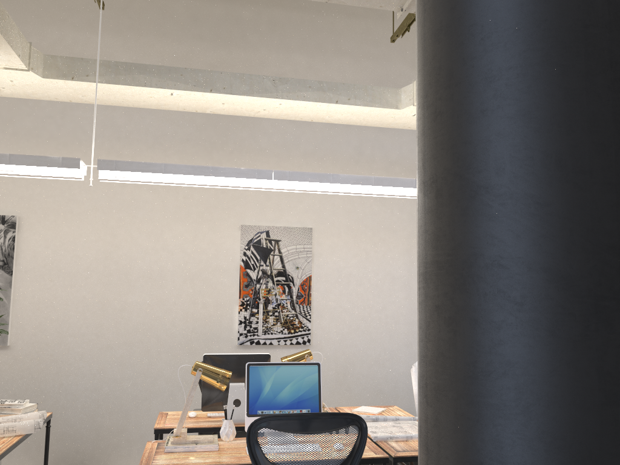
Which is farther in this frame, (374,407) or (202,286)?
(202,286)

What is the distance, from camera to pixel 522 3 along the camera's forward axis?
107 cm

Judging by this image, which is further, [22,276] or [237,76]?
[22,276]

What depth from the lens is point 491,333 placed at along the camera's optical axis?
3.41 ft

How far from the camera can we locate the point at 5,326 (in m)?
4.84

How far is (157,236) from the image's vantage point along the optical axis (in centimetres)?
523

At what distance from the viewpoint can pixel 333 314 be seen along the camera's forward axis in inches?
217

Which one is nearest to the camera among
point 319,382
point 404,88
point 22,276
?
point 319,382

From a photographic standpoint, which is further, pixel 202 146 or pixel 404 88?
pixel 202 146

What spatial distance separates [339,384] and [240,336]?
1.14 meters

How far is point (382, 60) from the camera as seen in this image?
19.3 ft

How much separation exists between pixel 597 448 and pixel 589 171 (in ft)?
1.66

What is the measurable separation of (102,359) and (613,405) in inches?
190

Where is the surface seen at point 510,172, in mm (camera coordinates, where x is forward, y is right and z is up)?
(1046, 391, 132)

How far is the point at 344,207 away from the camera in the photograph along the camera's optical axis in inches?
222

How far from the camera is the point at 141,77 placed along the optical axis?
12.6 ft

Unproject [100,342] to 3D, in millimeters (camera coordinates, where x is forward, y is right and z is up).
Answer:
(5030, -1966, -952)

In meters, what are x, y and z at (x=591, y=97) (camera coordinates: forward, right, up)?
(1.03, 0.54, 0.27)

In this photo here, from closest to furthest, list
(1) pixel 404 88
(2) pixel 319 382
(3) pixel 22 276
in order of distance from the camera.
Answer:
(2) pixel 319 382, (1) pixel 404 88, (3) pixel 22 276

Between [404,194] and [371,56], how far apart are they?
245cm

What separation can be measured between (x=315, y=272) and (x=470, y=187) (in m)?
4.44

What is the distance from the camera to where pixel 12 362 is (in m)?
4.87

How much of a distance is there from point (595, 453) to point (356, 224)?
472 centimetres
